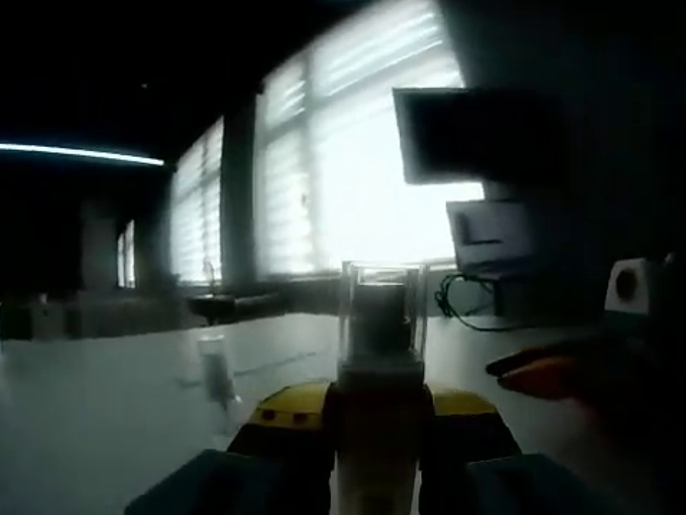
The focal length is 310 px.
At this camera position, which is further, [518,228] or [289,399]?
[518,228]

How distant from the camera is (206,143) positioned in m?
2.675

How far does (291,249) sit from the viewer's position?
6.107ft

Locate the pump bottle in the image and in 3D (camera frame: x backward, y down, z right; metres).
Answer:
[378,459], at (-0.090, 0.071, 0.012)

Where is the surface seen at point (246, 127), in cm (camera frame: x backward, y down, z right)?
(-221.9, -103.6, -78.6)

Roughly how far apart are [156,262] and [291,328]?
3.313 m

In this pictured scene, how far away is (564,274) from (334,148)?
1.320m

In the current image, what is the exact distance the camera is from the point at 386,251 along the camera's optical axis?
4.734 ft

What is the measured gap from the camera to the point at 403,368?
0.301 feet

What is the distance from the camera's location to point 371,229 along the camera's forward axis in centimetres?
149.4

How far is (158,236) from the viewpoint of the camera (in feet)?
11.050

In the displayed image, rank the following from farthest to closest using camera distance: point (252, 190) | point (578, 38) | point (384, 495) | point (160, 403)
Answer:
1. point (252, 190)
2. point (578, 38)
3. point (160, 403)
4. point (384, 495)

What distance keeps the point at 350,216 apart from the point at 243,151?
122.4 centimetres

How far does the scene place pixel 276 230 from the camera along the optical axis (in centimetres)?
195.1

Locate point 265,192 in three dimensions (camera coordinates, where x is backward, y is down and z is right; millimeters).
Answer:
(-2038, -449, -539)

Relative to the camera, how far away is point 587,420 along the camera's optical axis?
0.178m

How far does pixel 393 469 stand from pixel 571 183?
1.039m
